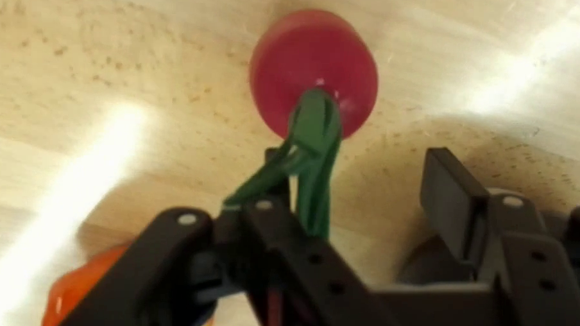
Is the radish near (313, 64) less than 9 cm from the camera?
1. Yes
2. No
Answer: 2
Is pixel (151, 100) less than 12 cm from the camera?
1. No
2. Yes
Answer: 1
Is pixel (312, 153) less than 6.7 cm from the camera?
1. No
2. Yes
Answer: 1
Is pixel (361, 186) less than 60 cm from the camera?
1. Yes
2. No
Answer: 1
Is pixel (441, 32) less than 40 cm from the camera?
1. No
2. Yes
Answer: 2
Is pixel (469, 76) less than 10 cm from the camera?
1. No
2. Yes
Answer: 1
